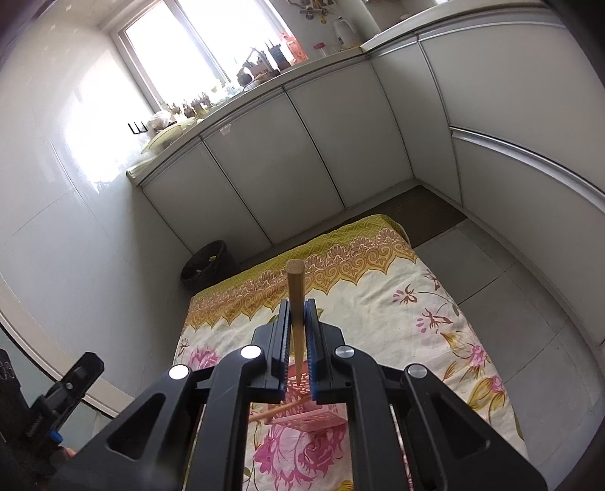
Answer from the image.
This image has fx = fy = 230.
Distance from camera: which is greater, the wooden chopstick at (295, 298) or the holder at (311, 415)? holder
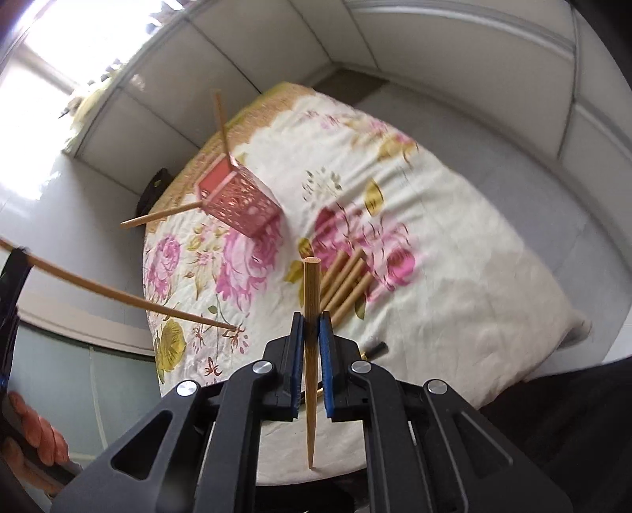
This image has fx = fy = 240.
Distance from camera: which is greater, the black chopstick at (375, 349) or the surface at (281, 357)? black chopstick at (375, 349)
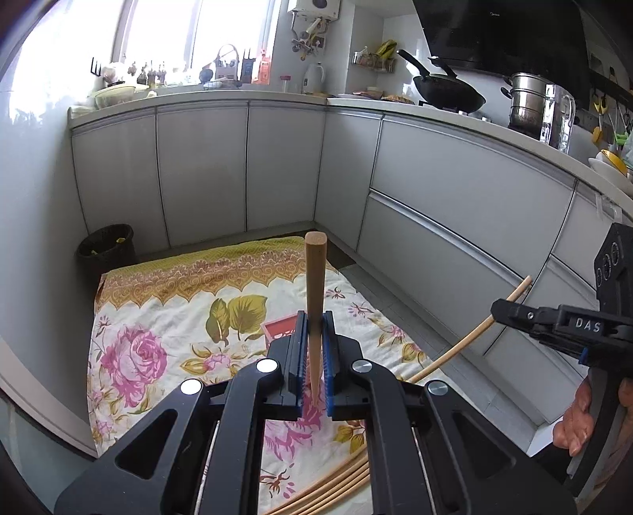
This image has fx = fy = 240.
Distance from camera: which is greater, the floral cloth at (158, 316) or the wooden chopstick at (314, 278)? floral cloth
